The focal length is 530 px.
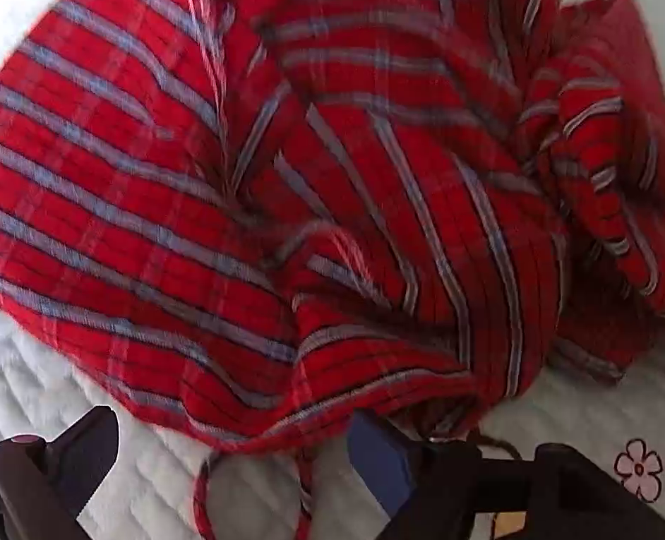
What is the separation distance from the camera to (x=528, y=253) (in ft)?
0.67

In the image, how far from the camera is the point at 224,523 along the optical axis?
0.19 m

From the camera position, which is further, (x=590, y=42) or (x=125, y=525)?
(x=590, y=42)

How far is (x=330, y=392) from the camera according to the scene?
7.06 inches

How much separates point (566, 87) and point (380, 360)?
0.14m

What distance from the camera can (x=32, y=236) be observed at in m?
0.20

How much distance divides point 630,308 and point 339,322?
0.477 ft

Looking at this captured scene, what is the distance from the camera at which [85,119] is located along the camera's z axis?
220mm

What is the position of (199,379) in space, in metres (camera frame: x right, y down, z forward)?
(-0.052, 0.043, 0.200)

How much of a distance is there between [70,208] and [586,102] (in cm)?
22.6

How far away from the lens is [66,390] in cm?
22.4

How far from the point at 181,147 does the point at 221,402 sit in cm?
11.3

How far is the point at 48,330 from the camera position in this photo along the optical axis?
0.19 meters

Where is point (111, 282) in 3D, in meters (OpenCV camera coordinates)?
(-0.095, 0.005, 0.213)

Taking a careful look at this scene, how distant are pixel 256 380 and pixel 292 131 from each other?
0.12 m

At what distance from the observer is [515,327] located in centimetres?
22.7

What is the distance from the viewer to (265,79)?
0.796 feet

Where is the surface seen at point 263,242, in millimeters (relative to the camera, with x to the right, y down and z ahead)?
(-31, -13, 238)

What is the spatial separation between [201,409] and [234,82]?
0.15m
